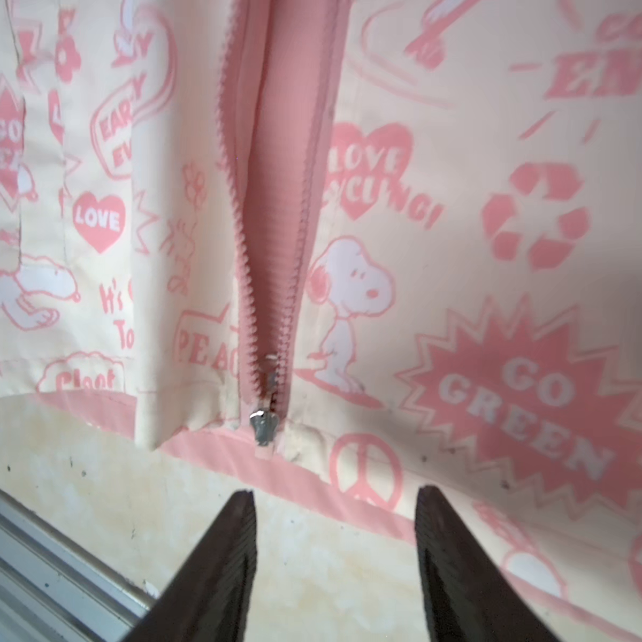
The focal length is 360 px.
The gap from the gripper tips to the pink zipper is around 0.135 m.
